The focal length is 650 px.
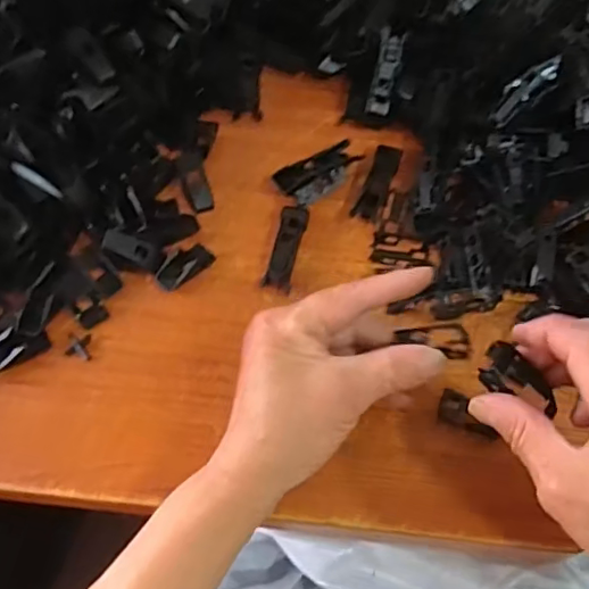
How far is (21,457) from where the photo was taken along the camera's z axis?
377 millimetres

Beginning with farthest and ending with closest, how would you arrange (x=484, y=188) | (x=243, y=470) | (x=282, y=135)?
(x=282, y=135)
(x=484, y=188)
(x=243, y=470)

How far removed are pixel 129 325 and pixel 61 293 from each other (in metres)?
0.05

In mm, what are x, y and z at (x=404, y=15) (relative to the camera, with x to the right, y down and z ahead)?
(81, -203, 491)

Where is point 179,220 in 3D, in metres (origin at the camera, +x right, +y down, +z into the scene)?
(-0.079, -0.050, 0.455)

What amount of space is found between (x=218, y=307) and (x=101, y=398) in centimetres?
9.3

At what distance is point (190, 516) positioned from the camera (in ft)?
1.00

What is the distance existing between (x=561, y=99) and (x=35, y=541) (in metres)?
0.57

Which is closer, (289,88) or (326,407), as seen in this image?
(326,407)

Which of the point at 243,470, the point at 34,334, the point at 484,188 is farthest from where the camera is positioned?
the point at 484,188

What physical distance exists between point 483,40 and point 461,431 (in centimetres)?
26.8

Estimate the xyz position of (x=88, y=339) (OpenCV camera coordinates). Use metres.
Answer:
(-0.130, 0.029, 0.411)

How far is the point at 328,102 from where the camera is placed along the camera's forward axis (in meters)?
0.52

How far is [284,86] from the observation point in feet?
1.73

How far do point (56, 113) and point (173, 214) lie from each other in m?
0.10

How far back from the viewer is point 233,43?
0.53m

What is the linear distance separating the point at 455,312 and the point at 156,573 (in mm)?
240

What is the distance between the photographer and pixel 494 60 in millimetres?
452

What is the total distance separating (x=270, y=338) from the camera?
327mm

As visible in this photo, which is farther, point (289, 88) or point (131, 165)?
point (289, 88)

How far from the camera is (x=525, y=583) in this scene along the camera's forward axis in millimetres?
397

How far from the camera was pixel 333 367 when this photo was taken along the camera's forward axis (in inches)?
12.66

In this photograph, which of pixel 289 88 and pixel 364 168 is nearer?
pixel 364 168
